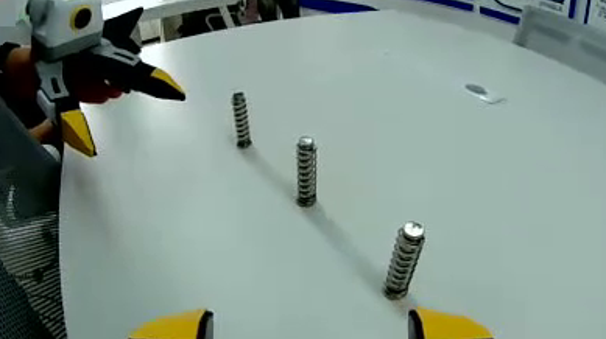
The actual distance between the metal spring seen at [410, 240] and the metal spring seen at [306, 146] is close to 10.6 centimetres.
